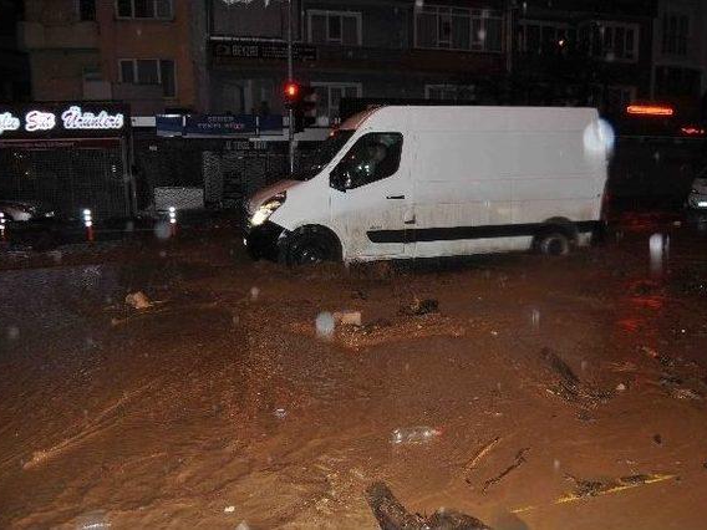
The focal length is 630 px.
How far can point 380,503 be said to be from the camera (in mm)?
3869

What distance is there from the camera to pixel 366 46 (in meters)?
28.2

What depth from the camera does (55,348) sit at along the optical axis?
680 centimetres

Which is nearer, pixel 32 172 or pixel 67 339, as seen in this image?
pixel 67 339

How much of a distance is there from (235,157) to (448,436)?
20549 mm

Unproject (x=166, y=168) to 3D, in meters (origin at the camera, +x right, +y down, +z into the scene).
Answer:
(-7.04, -3.63, 23.66)

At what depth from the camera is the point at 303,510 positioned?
3807mm

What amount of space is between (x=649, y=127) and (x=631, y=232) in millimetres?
17750

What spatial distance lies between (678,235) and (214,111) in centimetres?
1967

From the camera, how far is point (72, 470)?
428 centimetres

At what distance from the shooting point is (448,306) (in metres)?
8.08

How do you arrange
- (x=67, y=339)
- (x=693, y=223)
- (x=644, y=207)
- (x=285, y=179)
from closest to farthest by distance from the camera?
(x=67, y=339) < (x=285, y=179) < (x=693, y=223) < (x=644, y=207)

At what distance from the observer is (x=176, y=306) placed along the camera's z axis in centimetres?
836

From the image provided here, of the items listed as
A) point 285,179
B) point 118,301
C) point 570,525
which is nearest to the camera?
point 570,525

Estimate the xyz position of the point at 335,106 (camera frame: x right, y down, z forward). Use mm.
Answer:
(-831, -7323, 28934)

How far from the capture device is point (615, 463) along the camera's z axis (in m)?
4.37

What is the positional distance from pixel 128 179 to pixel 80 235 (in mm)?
5199

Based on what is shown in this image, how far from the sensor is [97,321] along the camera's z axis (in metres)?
7.79

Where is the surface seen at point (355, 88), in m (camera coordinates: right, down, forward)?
(0.09, -8.10, 28.81)

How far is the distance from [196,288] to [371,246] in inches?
108

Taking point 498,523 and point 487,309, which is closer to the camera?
point 498,523

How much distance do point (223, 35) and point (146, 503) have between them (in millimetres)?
25434

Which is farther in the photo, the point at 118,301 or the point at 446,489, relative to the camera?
the point at 118,301
